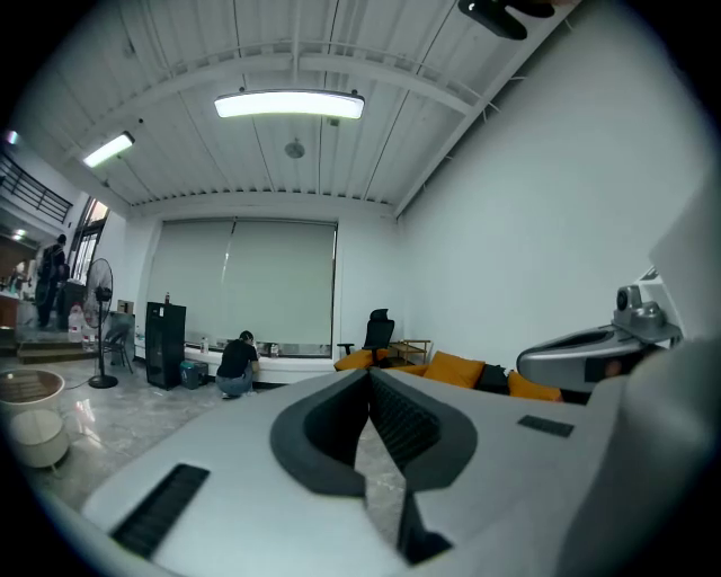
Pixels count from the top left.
the surface at (484, 307) vs the surface at (332, 186), which is further away Answer: the surface at (332, 186)
Need depth of the surface at (468, 151) from the camera. [m] A rough figure will do. Answer: 1.3 m
How far is it from the surface at (484, 307) over to the surface at (356, 246), in m? A rough figure will do. Answer: 1.9 m
Depth to the surface at (488, 339), please. [m] A rough figure will do. Answer: 1.1 m
The surface at (488, 339) to the surface at (362, 206), how far, in m? A rough figure will do. Answer: 2.5 m
Checking: how far is the surface at (356, 246) from my camera right now, in m? A rough figure will do. Answer: 2.5 m
